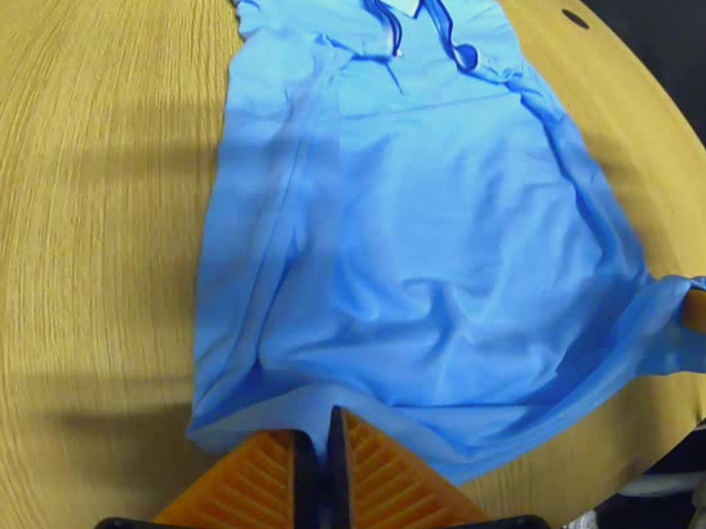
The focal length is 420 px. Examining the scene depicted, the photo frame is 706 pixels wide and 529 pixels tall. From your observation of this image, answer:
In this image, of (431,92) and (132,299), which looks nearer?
(132,299)

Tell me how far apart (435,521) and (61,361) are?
0.588 feet

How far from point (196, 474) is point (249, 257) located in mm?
124

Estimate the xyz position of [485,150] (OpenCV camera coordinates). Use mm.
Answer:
(100, -95, 284)

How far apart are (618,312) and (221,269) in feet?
0.870

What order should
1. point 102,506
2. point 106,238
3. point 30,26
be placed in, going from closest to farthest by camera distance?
1. point 102,506
2. point 106,238
3. point 30,26

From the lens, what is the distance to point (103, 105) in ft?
0.707

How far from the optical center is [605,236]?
279mm

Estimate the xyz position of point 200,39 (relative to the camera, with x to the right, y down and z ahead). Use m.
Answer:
(-0.114, -0.198, 0.259)

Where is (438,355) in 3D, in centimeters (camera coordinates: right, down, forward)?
(4.4, 5.2, 20.2)

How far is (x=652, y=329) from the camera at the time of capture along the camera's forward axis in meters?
0.215

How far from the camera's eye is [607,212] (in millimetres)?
290

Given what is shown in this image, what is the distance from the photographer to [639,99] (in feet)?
1.438

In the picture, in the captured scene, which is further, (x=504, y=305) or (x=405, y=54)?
(x=405, y=54)

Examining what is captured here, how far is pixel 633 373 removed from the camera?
0.722 ft

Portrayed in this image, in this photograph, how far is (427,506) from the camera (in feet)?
0.282

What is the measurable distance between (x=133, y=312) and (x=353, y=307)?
10.9 cm

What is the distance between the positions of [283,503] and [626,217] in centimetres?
37.0

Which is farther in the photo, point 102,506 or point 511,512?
point 511,512

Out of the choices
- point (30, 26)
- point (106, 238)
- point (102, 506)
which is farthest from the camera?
point (30, 26)

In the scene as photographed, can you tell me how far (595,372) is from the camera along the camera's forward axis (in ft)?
0.714

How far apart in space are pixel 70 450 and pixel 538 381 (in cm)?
25.5

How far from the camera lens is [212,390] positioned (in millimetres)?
169
